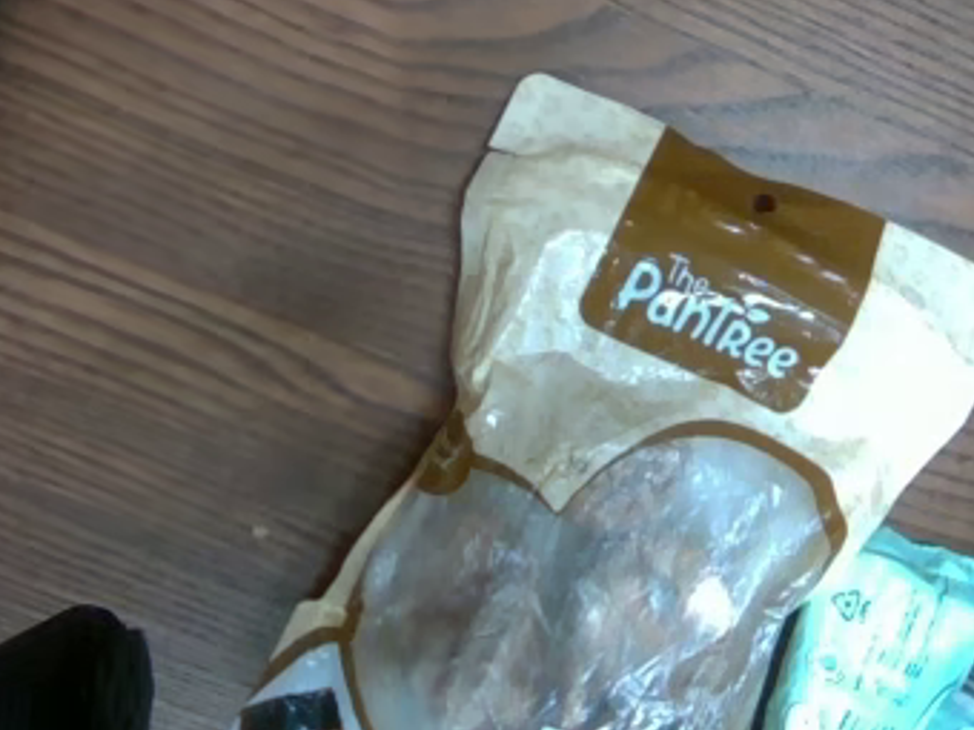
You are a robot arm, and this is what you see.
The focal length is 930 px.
The sideways and vertical offset from the gripper's axis to the teal packet near (906, 694) is 9 centimetres right and 14 centimetres down.
The left/right displacement of the Pantree pouch near (720, 342) relative to the tool tip is 4 centimetres right.
Measured along the approach axis, the fingertips are short of the Pantree pouch near (720, 342) by 15 centimetres.
Ignoring sideways offset, the teal packet near (906, 694) is ahead of the fingertips along the gripper's pointing direction by 13 centimetres.
